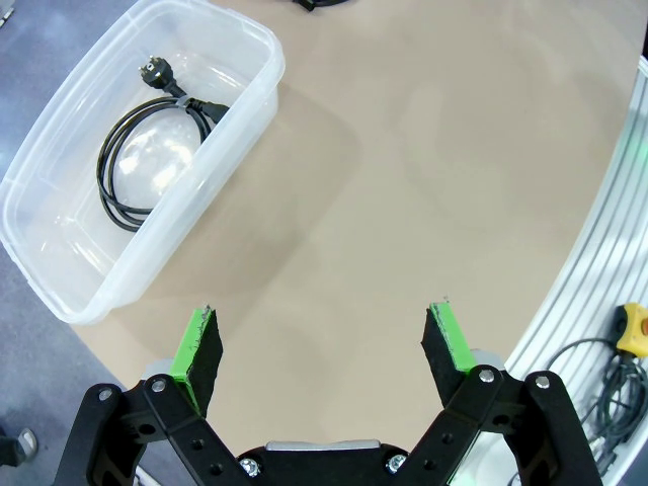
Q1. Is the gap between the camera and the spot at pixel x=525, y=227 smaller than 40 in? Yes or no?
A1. yes

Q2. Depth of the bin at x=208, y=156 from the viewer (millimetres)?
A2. The distance from the camera to the bin at x=208, y=156 is 290 mm.

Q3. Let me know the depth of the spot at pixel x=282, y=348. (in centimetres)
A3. In camera coordinates, the spot at pixel x=282, y=348 has a depth of 38.0 cm.

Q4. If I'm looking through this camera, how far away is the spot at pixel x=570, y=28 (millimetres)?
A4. The spot at pixel x=570, y=28 is at a depth of 406 mm.

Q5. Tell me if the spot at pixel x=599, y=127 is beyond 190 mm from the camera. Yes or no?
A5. yes

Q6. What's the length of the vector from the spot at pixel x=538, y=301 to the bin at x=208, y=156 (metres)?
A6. The distance of the spot at pixel x=538, y=301 from the bin at x=208, y=156 is about 0.380 m.

